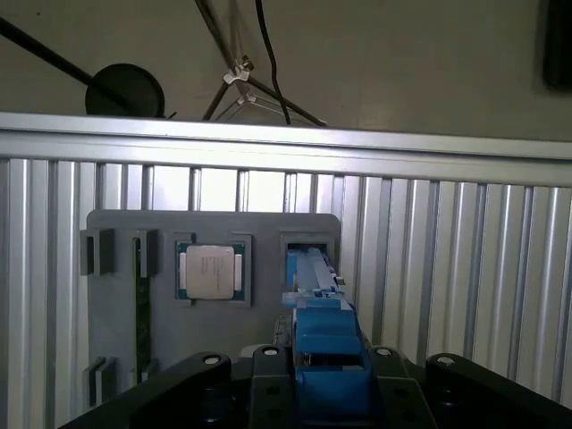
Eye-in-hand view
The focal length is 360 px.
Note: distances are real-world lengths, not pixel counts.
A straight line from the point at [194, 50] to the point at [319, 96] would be 40.6 centimeters long.
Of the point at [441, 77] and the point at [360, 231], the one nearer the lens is the point at [360, 231].
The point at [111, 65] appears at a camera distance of 101.9 centimeters.
